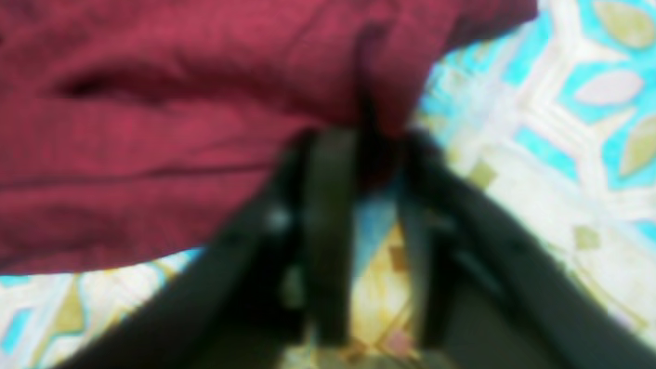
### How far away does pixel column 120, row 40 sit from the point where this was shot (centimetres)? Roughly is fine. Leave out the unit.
15

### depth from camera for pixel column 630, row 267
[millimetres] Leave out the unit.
134

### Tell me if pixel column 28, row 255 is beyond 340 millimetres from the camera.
No

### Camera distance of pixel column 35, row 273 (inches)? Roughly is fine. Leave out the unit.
7

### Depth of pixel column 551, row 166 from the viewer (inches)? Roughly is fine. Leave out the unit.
5

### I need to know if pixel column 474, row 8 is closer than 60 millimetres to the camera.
No

